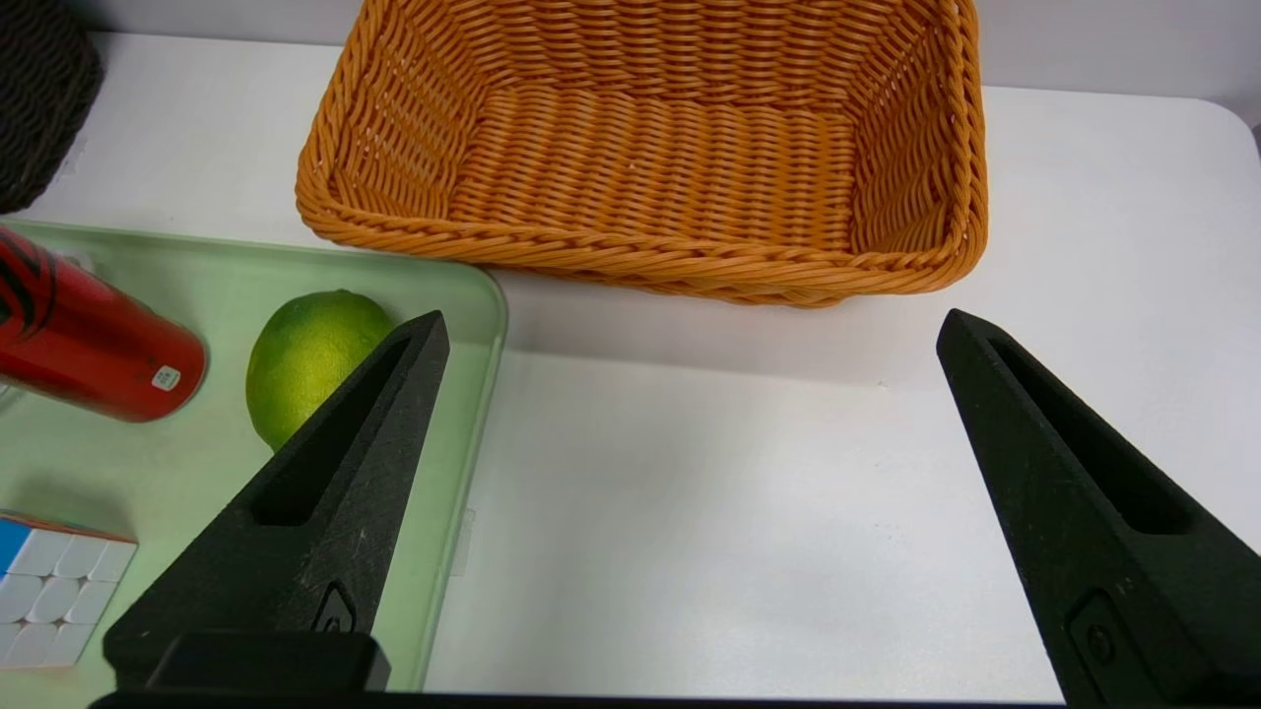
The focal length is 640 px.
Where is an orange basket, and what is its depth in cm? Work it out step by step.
Location: (640, 257)
Opposite edges: (300, 153), (985, 153)
Span in the image = 985 - 300 = 685 px
Actual span ~ 29.7 cm
Depth = focal length * actual span / span in the image = 640 * 29.7 / 685 = 27.7 cm
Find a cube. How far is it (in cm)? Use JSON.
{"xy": [49, 581], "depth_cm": 26.7}
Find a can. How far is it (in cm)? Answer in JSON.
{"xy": [90, 346], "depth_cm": 27.4}
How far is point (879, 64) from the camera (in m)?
0.34
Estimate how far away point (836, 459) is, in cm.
30.8
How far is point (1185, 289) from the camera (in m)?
0.34
